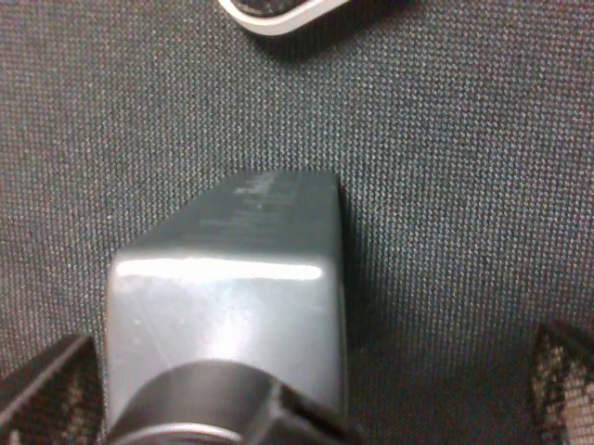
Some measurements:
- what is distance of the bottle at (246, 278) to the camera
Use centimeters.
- approximately 7.9 centimeters
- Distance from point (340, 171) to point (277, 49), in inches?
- approximately 1.6 inches
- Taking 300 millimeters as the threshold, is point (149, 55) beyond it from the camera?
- no
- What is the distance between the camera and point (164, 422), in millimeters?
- approximately 68 millimeters
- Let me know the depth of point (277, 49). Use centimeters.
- approximately 16.8 centimeters
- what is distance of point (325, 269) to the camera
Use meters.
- approximately 0.080 meters
